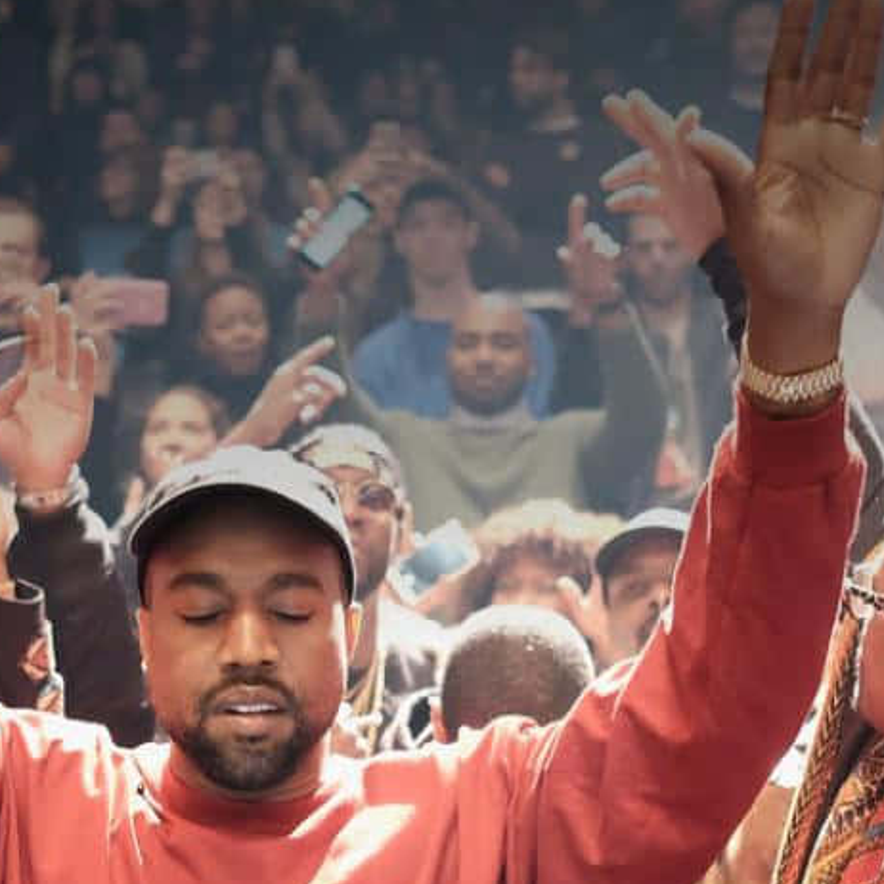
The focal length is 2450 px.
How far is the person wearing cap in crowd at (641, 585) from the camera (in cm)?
325.0
